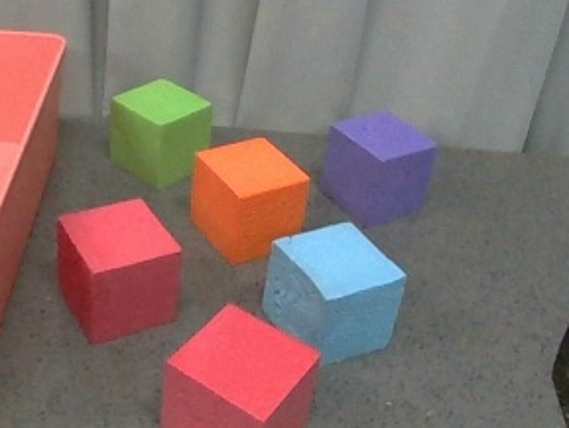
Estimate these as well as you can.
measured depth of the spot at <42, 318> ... 49 cm
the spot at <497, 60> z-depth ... 71 cm
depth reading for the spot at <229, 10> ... 68 cm
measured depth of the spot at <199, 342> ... 41 cm
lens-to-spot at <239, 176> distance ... 55 cm
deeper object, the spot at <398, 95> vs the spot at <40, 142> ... the spot at <398, 95>
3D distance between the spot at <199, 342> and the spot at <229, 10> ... 37 cm
